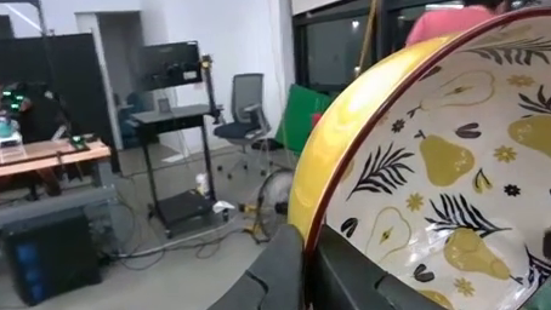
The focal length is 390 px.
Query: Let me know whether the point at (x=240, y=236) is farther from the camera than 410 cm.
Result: No
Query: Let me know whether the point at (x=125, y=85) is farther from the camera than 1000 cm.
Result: No
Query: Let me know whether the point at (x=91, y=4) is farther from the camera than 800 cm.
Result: No
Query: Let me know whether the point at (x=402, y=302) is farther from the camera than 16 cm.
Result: No
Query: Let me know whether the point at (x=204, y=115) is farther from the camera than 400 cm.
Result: No
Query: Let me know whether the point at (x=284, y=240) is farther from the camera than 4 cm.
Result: Yes
